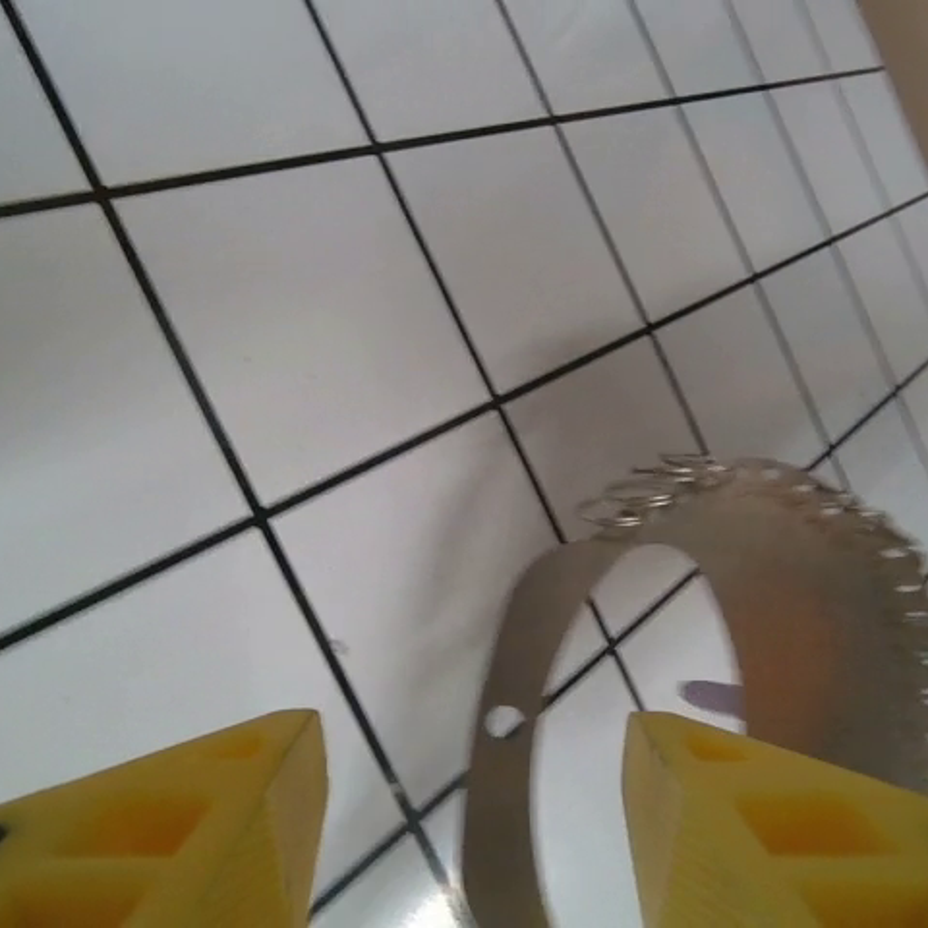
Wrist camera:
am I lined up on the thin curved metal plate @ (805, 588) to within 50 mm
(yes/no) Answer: No.
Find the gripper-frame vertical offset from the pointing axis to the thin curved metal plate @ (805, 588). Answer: 58 mm down.
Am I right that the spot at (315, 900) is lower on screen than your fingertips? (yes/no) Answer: Yes.
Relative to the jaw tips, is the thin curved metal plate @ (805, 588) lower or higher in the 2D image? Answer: Higher.
